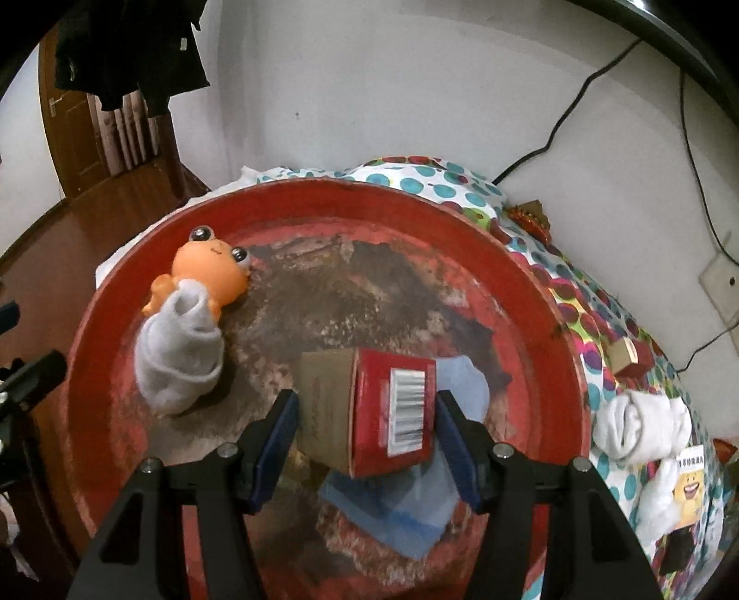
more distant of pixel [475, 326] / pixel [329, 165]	pixel [329, 165]
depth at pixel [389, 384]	9.6 cm
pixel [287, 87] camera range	45.9 cm
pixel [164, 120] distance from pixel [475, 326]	100.5 cm
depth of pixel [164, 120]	55.2 cm
